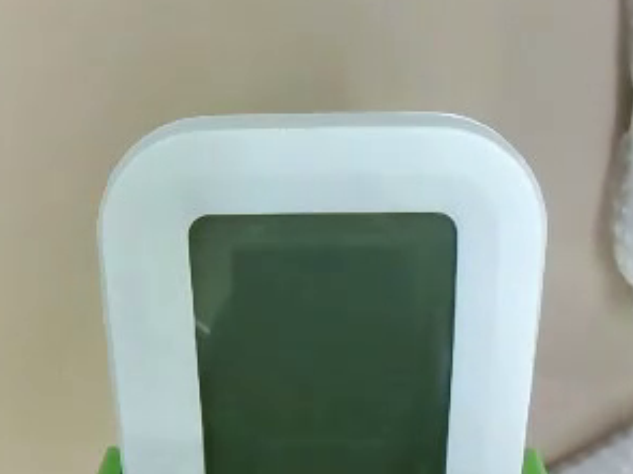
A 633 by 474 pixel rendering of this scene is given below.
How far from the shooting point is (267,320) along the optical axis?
10.8 centimetres

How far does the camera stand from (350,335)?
0.356 ft

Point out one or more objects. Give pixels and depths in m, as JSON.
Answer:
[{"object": "bare clock", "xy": [325, 367], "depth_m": 0.109}]

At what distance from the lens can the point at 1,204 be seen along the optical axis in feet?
0.859

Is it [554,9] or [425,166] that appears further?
[554,9]

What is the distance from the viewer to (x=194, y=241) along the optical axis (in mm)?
105

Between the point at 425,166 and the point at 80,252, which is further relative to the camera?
the point at 80,252

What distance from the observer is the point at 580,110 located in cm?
28.6

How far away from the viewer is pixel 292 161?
0.103m

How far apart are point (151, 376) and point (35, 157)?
176 mm

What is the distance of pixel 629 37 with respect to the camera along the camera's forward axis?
0.924ft

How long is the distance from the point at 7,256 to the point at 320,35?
0.451 feet

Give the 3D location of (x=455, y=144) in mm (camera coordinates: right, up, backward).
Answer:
(19, 12, -103)

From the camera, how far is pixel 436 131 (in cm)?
10.3

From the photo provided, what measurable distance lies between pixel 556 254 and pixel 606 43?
0.085 meters

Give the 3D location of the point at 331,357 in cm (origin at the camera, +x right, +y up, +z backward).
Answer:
(0.2, -1.7, -10.9)

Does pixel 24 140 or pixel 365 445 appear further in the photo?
pixel 24 140

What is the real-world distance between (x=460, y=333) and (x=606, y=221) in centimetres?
21.2
